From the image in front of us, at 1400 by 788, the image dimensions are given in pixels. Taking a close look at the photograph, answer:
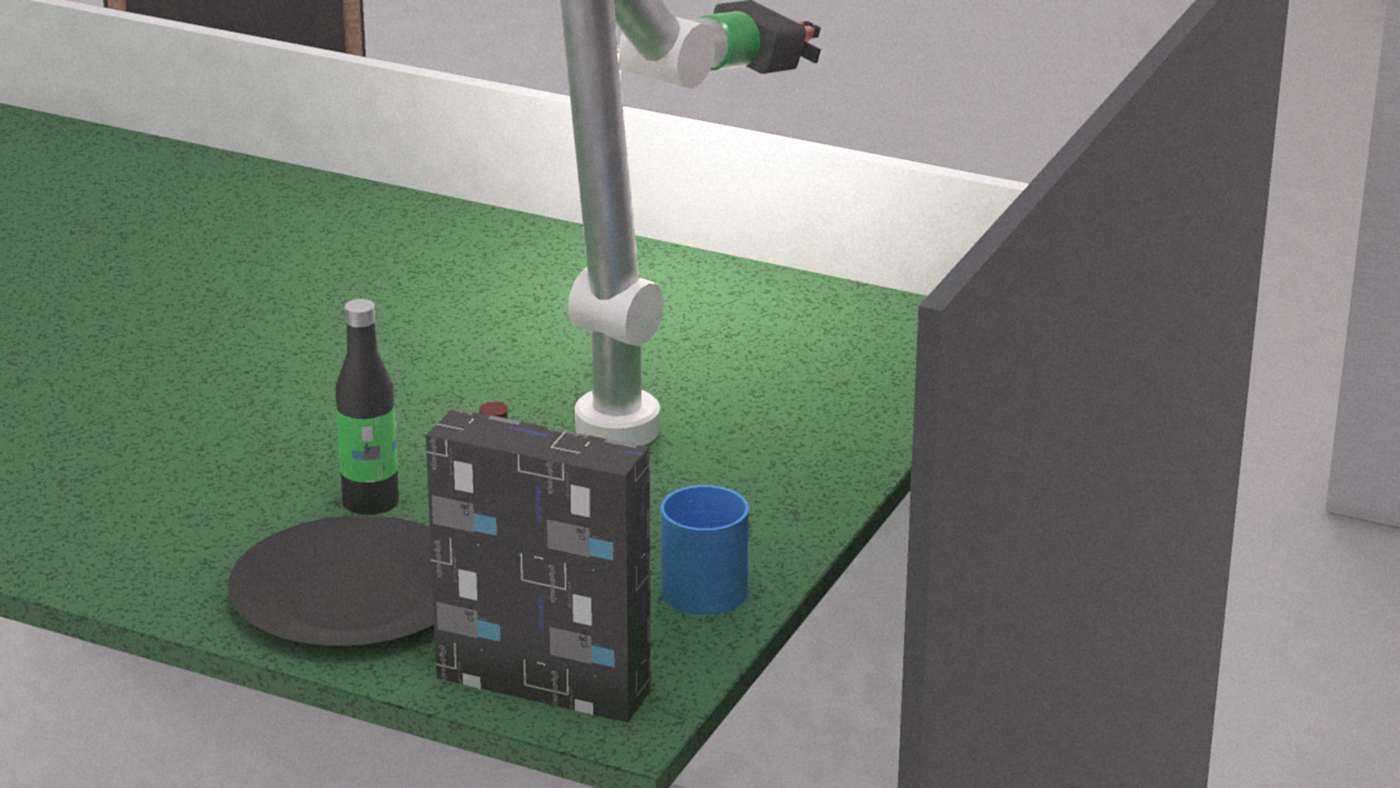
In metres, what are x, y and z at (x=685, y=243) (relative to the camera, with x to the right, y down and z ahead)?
(-0.018, -0.187, 3.702)

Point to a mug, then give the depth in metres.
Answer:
(704, 550), 2.922 metres

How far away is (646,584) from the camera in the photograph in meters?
2.77

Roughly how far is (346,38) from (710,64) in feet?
6.08

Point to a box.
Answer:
(540, 562)

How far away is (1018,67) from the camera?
6.39 m

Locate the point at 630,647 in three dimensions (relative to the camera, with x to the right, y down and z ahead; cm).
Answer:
(-6.4, 23.5, 276.1)

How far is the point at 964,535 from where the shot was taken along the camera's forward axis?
8.329 ft

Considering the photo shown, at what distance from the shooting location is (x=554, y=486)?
106.32 inches

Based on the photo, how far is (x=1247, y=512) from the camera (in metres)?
4.75

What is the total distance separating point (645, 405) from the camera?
326.5 centimetres

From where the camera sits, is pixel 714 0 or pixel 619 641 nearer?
pixel 619 641

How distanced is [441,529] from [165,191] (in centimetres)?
121.9

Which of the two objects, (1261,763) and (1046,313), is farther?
(1261,763)

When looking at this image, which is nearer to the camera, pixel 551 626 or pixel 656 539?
pixel 551 626

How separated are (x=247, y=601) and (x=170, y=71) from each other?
1.20m

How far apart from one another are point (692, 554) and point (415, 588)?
288mm

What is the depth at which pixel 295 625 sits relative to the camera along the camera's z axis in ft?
9.59

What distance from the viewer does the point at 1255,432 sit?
4.98 meters
